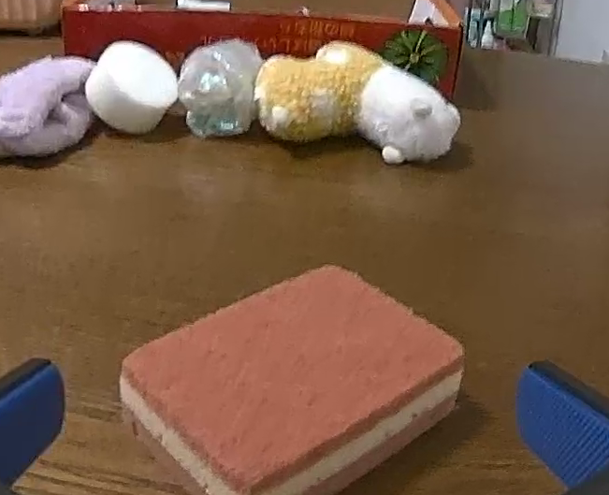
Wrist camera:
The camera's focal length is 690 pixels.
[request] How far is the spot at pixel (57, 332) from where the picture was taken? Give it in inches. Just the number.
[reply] 11.0
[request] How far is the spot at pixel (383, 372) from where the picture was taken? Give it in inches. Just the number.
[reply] 8.8
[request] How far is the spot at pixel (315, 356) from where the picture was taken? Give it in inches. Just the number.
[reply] 9.1
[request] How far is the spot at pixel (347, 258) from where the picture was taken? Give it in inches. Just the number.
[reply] 13.7
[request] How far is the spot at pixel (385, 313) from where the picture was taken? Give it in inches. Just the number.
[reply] 9.9
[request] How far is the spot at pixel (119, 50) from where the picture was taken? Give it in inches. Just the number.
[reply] 17.9
